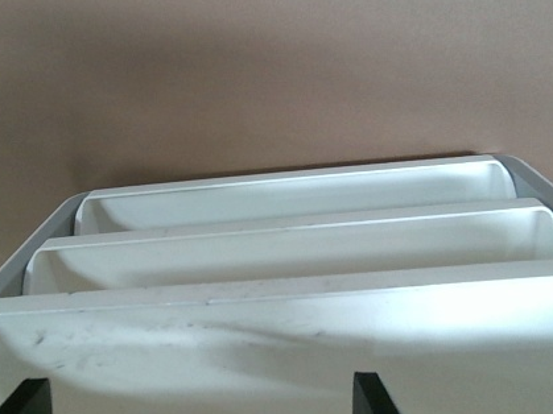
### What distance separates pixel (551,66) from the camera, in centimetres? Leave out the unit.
29.7

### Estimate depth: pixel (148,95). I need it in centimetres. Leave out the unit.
30.5

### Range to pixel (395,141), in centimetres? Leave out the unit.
31.8

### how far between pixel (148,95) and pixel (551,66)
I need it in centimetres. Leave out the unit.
23.3

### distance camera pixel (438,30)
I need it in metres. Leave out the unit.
0.289

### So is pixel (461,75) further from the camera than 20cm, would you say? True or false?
true

